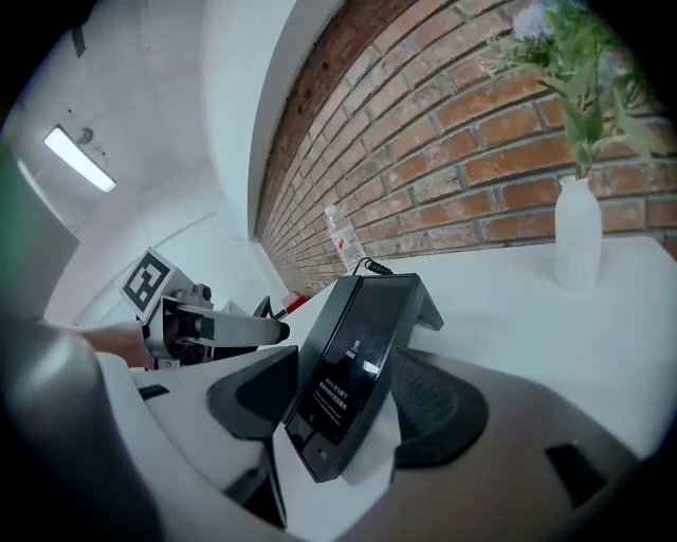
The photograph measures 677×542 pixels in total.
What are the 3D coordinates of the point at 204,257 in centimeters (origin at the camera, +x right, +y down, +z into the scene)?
(-221.2, -18.8, 215.1)

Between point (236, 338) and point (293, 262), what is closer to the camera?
point (236, 338)

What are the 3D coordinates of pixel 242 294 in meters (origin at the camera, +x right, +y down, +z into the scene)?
(-1.632, 0.429, 2.424)

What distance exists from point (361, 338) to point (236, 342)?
0.370ft

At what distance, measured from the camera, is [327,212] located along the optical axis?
16.97 inches

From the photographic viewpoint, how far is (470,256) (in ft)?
0.947

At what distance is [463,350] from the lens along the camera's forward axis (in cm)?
14.3

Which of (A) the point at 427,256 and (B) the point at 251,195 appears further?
(B) the point at 251,195

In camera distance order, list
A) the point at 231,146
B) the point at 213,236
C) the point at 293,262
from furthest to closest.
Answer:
1. the point at 213,236
2. the point at 293,262
3. the point at 231,146

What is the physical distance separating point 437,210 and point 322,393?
396mm

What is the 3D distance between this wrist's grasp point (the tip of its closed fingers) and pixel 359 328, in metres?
0.046

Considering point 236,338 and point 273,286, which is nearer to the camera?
point 236,338

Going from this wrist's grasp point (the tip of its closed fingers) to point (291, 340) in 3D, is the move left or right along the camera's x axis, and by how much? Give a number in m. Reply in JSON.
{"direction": "left", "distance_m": 0.106}

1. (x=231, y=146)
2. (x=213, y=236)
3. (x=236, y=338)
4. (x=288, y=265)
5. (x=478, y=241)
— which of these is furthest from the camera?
(x=213, y=236)

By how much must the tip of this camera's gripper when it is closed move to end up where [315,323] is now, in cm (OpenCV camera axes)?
(-2.4, 1.6, 9.0)

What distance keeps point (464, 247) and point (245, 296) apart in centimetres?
288.6

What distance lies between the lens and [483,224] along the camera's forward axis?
254 millimetres

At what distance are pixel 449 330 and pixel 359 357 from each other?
138 millimetres

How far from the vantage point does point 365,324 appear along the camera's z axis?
0.143 meters

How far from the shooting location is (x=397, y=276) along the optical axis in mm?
152

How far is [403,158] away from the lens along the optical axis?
0.312 metres

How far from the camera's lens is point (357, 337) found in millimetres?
141

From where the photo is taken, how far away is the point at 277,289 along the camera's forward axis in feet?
8.709

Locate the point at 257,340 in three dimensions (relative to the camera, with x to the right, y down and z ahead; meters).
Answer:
(-0.076, 0.065, 0.130)

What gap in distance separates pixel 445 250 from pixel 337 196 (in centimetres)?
40.0

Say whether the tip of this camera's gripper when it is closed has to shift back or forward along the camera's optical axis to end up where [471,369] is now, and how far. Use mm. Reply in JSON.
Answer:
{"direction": "back", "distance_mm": 56}

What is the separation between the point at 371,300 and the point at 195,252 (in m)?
3.088
